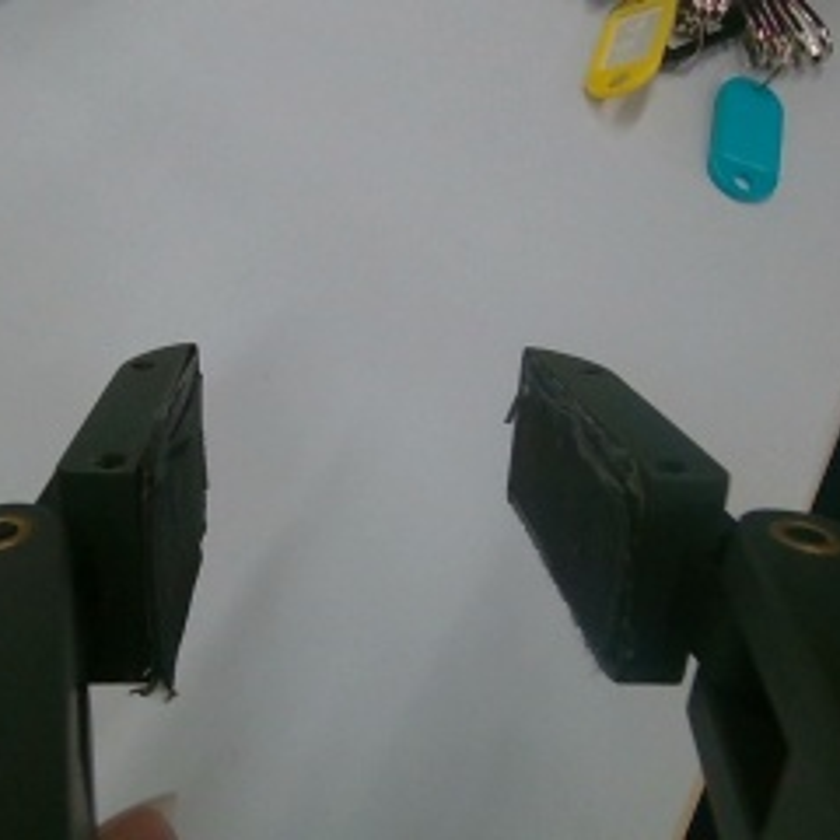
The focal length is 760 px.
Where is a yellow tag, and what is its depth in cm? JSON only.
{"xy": [638, 54], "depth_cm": 22.7}
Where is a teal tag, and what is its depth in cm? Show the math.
Position in the image: (747, 106)
Opposite edges: (714, 136), (780, 143)
Size in pixels = √((780 − 714)² + (143 − 136)²) = 66 px
True size ≈ 2.1 cm
Distance from the camera = focal length × true size ÷ size in pixels = 760 × 2.1 ÷ 66 = 24.2 cm
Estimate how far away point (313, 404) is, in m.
0.185
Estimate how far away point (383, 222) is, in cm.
20.7
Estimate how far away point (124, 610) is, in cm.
7.8
